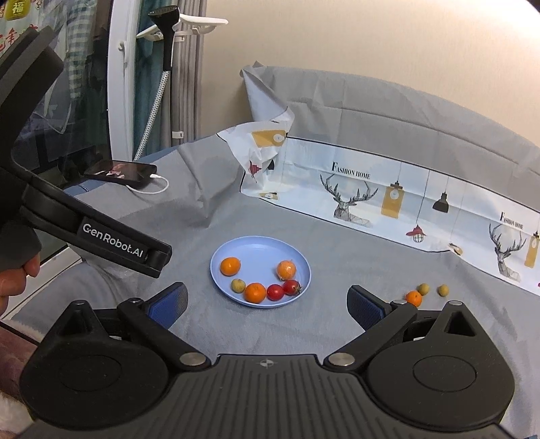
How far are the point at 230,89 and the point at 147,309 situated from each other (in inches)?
43.12

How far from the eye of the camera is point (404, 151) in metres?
0.643

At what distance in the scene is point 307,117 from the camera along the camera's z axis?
72.8cm

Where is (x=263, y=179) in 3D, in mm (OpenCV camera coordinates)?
(-16, -154, 817)

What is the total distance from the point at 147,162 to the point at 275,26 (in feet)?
2.504

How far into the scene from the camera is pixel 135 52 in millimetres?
768

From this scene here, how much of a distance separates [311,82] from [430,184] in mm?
482

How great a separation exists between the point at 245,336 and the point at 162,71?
0.911m

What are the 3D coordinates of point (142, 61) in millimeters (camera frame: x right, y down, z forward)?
(-531, -692, 793)

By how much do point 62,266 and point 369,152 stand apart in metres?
1.319

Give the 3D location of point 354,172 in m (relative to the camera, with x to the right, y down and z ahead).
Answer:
(0.262, -0.166, 0.726)

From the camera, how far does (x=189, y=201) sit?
19.80 inches

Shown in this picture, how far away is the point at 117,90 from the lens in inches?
33.97

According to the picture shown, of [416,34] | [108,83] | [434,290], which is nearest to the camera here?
[434,290]

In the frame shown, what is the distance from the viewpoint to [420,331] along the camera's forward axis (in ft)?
0.259

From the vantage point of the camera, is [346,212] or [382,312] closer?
[382,312]

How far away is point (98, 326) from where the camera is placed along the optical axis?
6.4 cm

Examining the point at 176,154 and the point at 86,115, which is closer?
the point at 176,154

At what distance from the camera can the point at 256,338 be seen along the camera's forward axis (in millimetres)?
361

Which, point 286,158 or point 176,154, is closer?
point 176,154

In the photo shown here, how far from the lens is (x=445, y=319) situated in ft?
0.227

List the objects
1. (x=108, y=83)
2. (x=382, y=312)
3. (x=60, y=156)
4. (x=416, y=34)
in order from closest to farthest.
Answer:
(x=382, y=312) < (x=416, y=34) < (x=108, y=83) < (x=60, y=156)

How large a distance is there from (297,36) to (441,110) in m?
0.586
